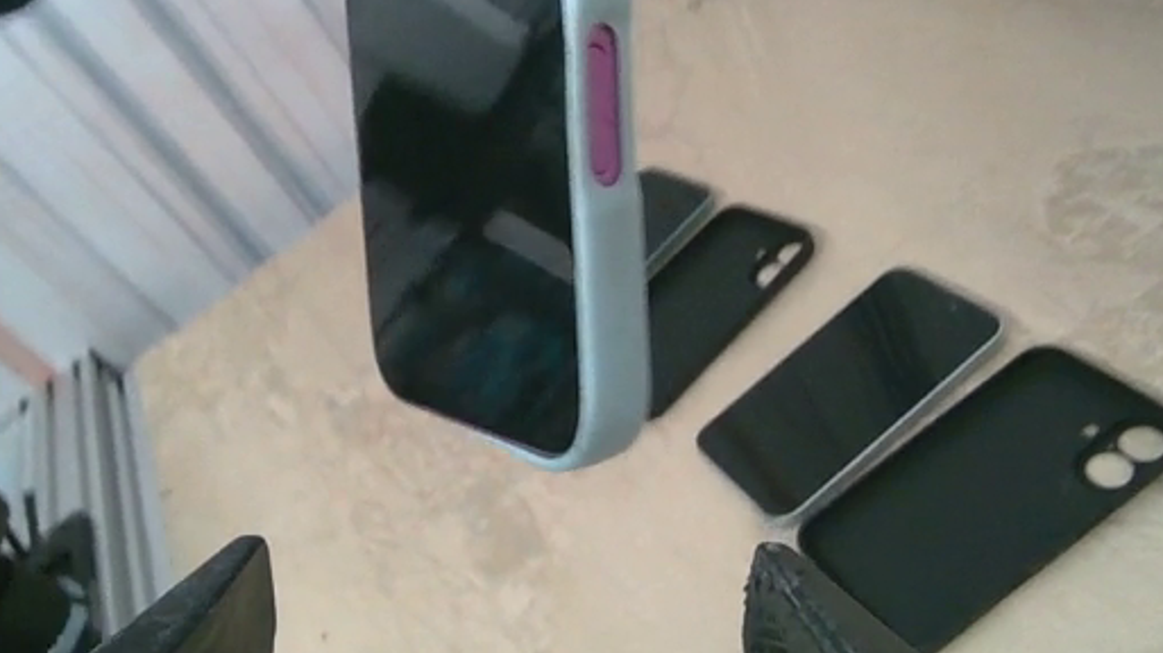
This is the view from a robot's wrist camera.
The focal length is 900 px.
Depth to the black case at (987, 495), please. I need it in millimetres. About 373 millimetres from the camera.
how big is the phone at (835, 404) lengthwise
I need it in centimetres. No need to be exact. Roughly 14 centimetres.
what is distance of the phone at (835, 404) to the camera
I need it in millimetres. Depth: 431 millimetres.
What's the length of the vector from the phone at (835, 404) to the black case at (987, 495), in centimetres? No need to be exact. It comes to 8 centimetres.
